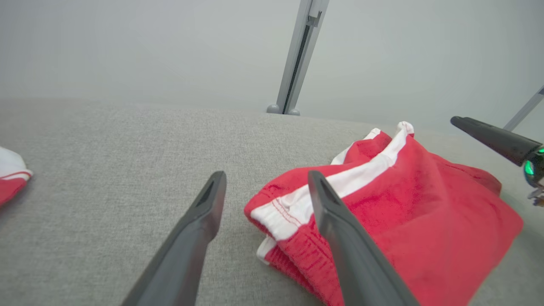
Q: What is the Euclidean distance between the spot at column 426, row 60 and the spot at column 186, row 30 (centimeters)?
A: 69.3 cm
Q: Let me check the distance from the spot at column 437, row 84 to the spot at column 250, row 163. (Unit: centimeters)
A: 79.4 cm
Q: Checking: how far is the spot at column 437, row 84 from my camera right now (centimeters)?
A: 68.7 cm
Q: Let me know the depth of the spot at column 99, row 68. (Unit: centimeters)
A: 50.6 cm
Q: is the spot at column 186, row 30 further away than 40 cm from cam
Reply YES or NO.
A: YES
Q: Tell me the distance between the camera and the spot at column 426, row 60. (Unit: centimeters)
A: 62.5 cm
